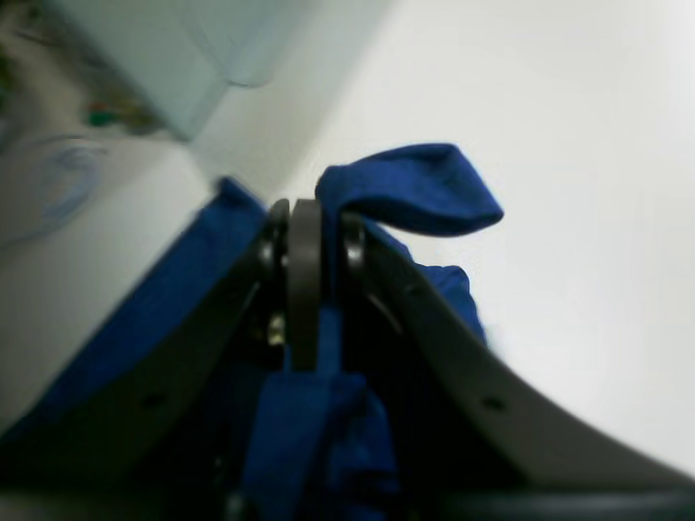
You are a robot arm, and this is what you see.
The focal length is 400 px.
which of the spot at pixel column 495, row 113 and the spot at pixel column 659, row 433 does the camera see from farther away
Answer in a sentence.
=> When the spot at pixel column 495, row 113 and the spot at pixel column 659, row 433 are compared by camera distance, the farther is the spot at pixel column 495, row 113.
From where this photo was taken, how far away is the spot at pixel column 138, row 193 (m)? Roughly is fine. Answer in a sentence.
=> The spot at pixel column 138, row 193 lies at roughly 0.47 meters from the camera.
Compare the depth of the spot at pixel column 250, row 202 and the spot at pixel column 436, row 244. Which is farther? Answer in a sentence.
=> Depth comparison of the spot at pixel column 250, row 202 and the spot at pixel column 436, row 244: the farther is the spot at pixel column 250, row 202.
